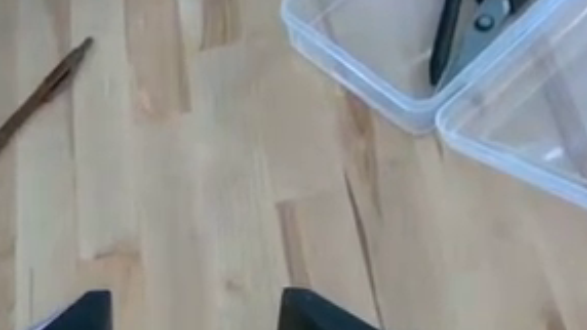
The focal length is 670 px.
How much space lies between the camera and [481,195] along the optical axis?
406 mm

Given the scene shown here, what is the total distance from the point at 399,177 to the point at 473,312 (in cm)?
8.8

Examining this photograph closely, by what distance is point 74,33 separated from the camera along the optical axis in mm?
508

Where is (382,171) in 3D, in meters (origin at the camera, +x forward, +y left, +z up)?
(0.421, -0.051, -0.004)

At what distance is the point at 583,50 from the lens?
0.44 m

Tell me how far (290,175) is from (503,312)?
0.464 ft

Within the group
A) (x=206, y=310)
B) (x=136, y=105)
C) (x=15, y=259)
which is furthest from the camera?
(x=136, y=105)

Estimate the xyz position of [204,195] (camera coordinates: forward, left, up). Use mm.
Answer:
(428, 57, -19)

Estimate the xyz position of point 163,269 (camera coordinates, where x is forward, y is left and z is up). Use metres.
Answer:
(0.407, 0.080, -0.065)

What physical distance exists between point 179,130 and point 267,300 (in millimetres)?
135

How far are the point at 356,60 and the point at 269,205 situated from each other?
0.11 m

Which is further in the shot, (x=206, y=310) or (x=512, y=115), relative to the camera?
(x=512, y=115)

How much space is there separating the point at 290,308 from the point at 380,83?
357 millimetres

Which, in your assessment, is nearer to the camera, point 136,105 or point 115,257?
point 115,257

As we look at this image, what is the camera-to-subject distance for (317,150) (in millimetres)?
432

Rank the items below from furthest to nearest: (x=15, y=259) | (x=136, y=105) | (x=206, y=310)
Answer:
(x=136, y=105)
(x=15, y=259)
(x=206, y=310)

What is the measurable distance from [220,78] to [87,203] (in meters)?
0.13

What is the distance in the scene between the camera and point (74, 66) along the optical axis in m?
0.49

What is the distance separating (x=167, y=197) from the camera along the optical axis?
43.0cm

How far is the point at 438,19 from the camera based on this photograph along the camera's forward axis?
0.47m

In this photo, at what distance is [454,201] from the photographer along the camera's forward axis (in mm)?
406

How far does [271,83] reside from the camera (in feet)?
1.51
